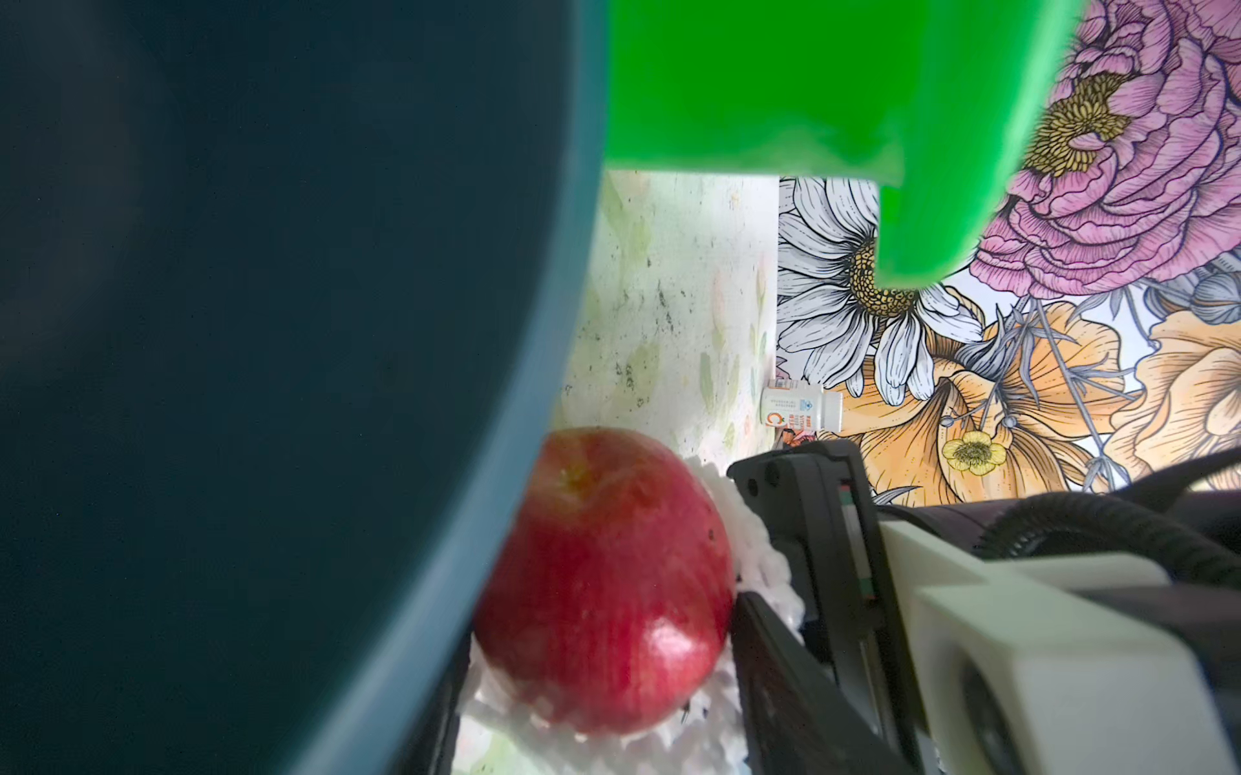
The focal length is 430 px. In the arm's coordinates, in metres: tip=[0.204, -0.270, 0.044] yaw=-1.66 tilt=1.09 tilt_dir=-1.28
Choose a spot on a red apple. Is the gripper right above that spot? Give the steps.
Red apple: pixel (605, 583)
Going straight down, the gripper lands at: (607, 620)
Error right in the picture ≈ -0.008 m
Error up in the picture ≈ 0.013 m
Picture right, in the arm's axes = (cos(yaw), sin(yaw)) = (cos(-1.66), sin(-1.66)) = (-0.089, -0.996)
Picture up, in the arm's axes = (-sin(yaw), cos(yaw)) = (0.996, -0.089)
Move = error right × picture right + error up × picture up = -0.008 × (-0.089, -0.996) + 0.013 × (0.996, -0.089) = (0.014, 0.007) m
Goal = tip + move = (0.204, -0.270) + (0.014, 0.007) = (0.218, -0.263) m
Distance to move = √(0.014² + 0.007²) = 0.016 m
Lined up (within 0.02 m)? 0.016 < 0.02, so yes
